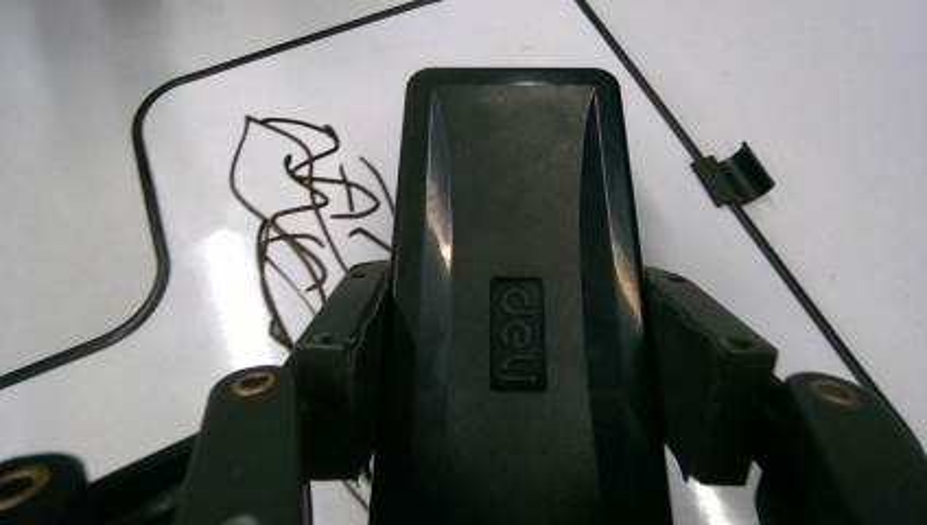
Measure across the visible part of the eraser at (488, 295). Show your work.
Real size ~ 4.1 cm
Opposite edges: (392, 295), (639, 295)
Size in pixels = 639 - 392 = 247 px
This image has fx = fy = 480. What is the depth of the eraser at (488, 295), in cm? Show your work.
Depth = focal length * real size / size in pixels = 480 * 4.1 / 247 = 8.0 cm
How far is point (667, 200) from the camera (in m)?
0.143
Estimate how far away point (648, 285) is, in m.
0.081
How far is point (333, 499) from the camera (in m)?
0.101
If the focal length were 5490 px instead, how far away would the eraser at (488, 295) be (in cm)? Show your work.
Depth = focal length * real size / size in pixels = 5490 * 4.1 / 247 = 91.1 cm
